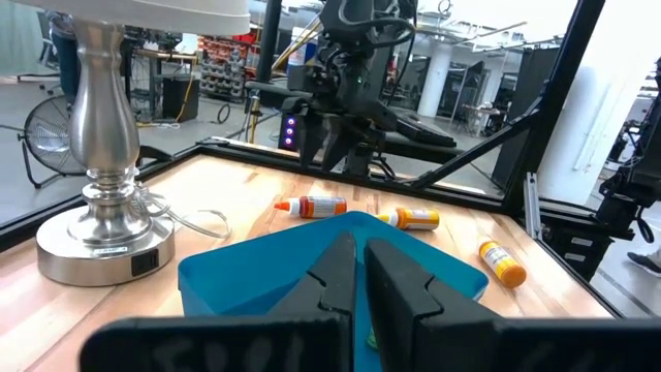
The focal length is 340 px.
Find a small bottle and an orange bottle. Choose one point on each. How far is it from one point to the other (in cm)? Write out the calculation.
Small bottle: pixel (313, 207), depth ≈ 60.0 cm
Orange bottle: pixel (510, 273), depth ≈ 50.8 cm
Difference across the image ≈ 32.2 cm
Depth difference = 60.0 - 50.8 = 9.2 cm
Distance = sqrt(difference across the image^2 + depth difference^2) = sqrt(32.2^2 + 9.2^2) = 33.5 cm
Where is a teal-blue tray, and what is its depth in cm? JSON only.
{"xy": [240, 277], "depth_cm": 33.6}
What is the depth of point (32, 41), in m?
3.645
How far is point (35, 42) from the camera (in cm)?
367.7
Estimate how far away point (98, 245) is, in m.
0.370
